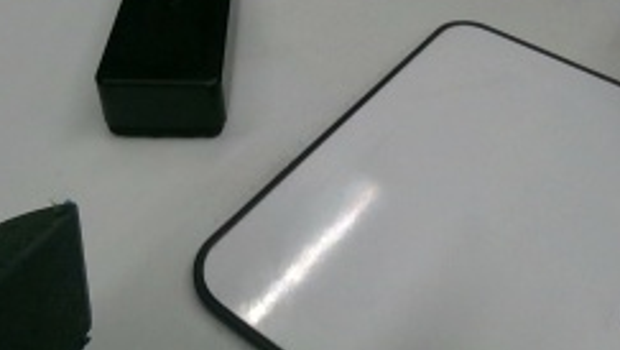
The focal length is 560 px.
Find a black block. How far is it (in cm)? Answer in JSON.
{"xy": [167, 31], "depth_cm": 23.5}
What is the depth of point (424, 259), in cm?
19.6
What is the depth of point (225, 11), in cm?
24.6
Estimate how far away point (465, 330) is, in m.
0.18
